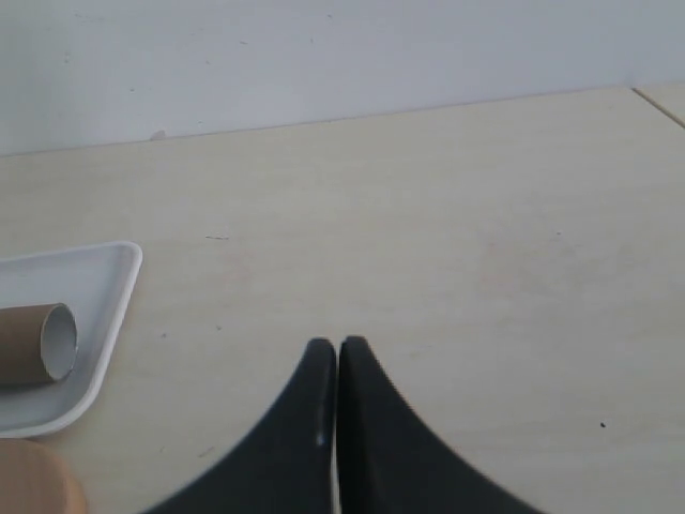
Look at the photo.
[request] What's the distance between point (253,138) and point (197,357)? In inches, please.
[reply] 13.9 inches
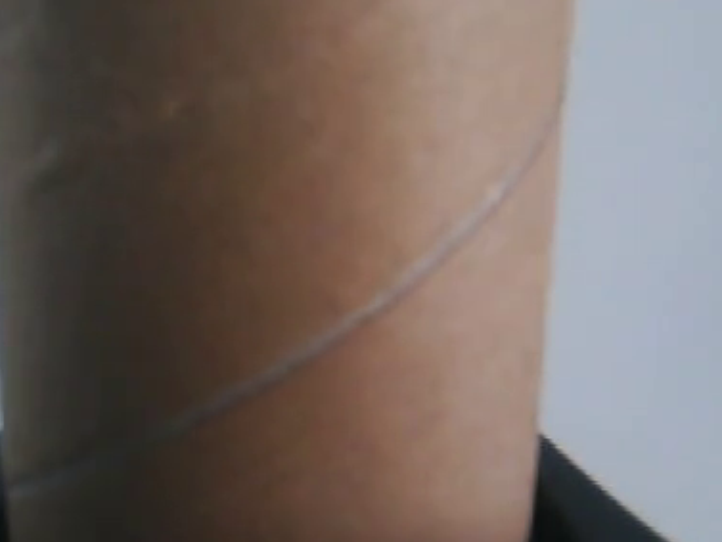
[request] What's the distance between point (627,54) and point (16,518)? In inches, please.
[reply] 15.6 inches
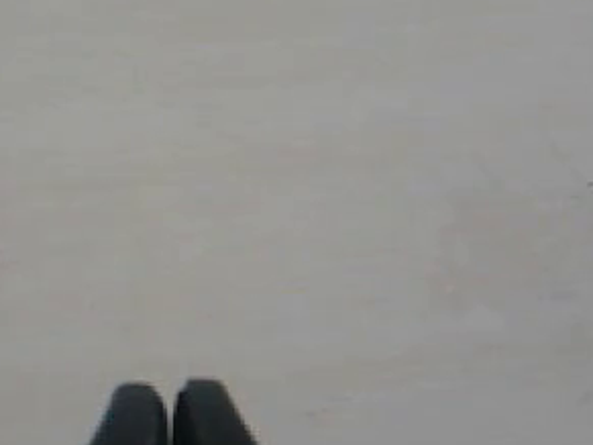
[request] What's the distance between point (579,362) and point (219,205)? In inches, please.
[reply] 6.4 inches
